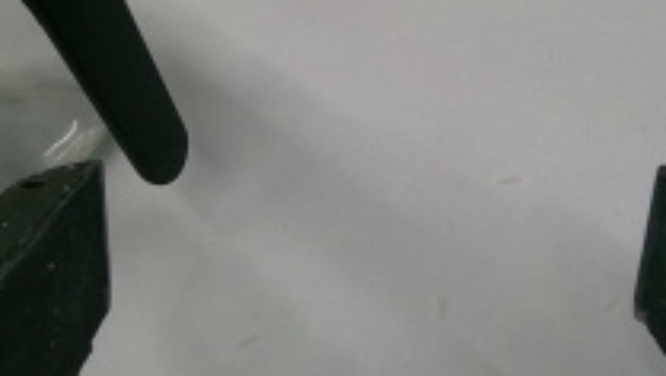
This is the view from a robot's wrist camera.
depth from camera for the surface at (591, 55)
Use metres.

0.183 m

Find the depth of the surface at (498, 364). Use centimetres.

13.2 cm

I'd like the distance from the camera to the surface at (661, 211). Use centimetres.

9.4 cm

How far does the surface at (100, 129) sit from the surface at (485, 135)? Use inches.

4.0 in

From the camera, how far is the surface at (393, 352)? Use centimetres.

13.6 cm

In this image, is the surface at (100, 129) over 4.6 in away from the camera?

Yes

